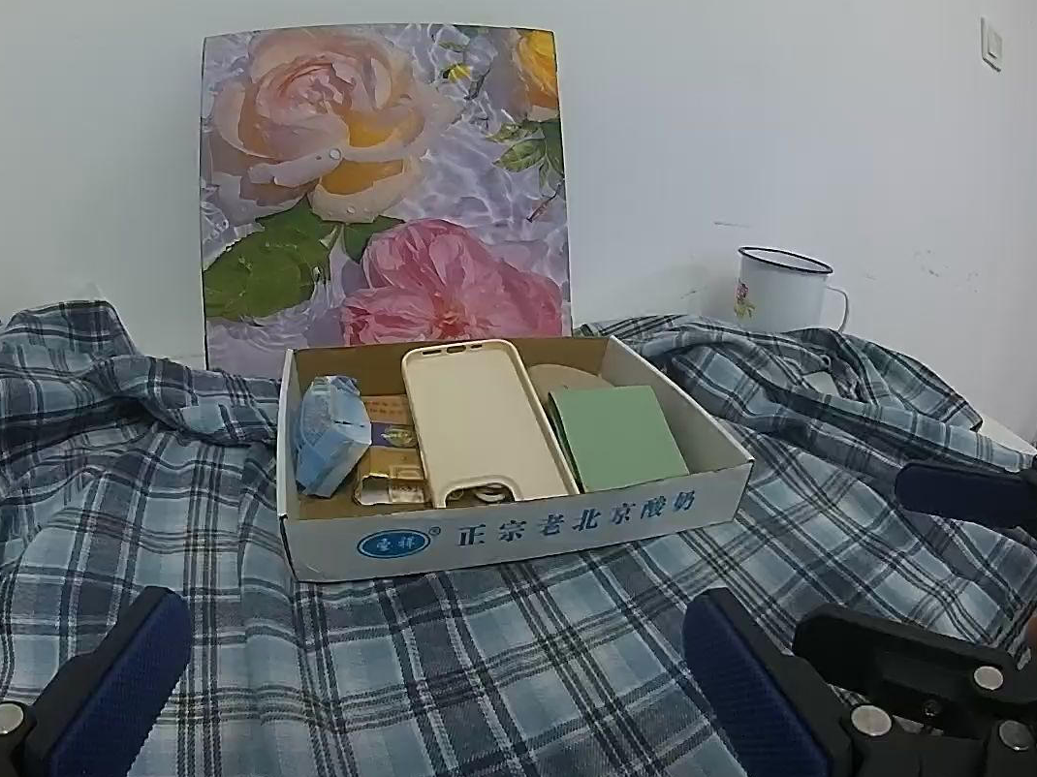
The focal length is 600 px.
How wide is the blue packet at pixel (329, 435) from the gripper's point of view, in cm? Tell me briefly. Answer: The blue packet at pixel (329, 435) is roughly 4.2 centimeters across.
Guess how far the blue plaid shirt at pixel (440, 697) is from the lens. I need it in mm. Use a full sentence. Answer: Seen from the camera, the blue plaid shirt at pixel (440, 697) lies at a depth of 208 millimeters.
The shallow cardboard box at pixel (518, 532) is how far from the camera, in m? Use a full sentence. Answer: In this image, the depth of the shallow cardboard box at pixel (518, 532) is roughly 0.262 meters.
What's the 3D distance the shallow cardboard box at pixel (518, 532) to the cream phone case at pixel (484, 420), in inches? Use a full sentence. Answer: Going straight from the shallow cardboard box at pixel (518, 532) to the cream phone case at pixel (484, 420) covers 3.4 inches.
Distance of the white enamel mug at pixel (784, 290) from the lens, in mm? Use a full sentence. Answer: In this image, the depth of the white enamel mug at pixel (784, 290) is roughly 500 millimeters.
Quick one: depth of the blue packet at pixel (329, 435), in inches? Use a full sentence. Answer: The depth of the blue packet at pixel (329, 435) is 11.7 inches.
